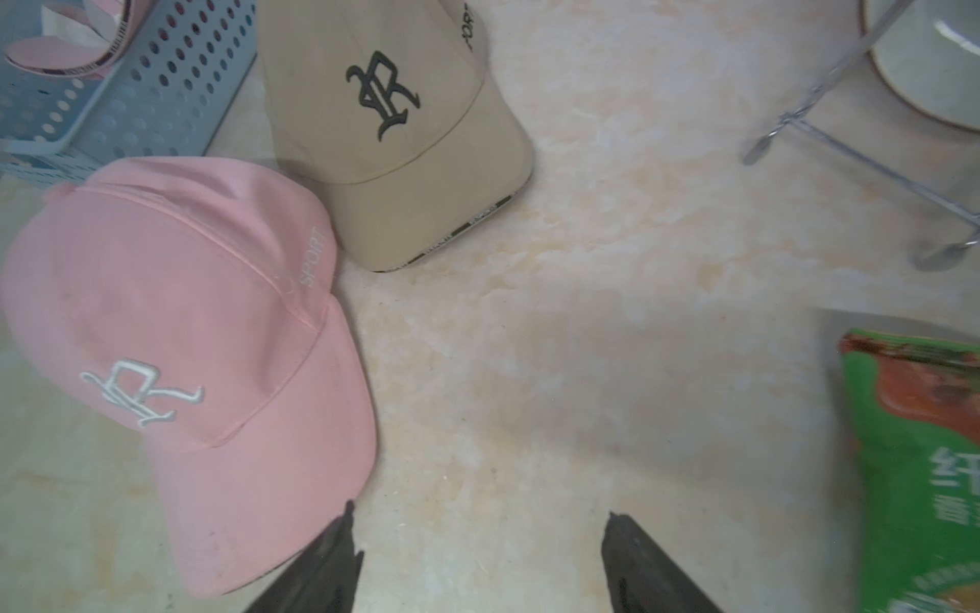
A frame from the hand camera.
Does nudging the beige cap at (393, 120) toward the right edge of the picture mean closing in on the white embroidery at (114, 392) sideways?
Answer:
No
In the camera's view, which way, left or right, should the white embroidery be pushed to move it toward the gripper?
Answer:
Right
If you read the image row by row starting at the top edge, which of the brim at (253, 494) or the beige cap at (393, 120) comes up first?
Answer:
The beige cap
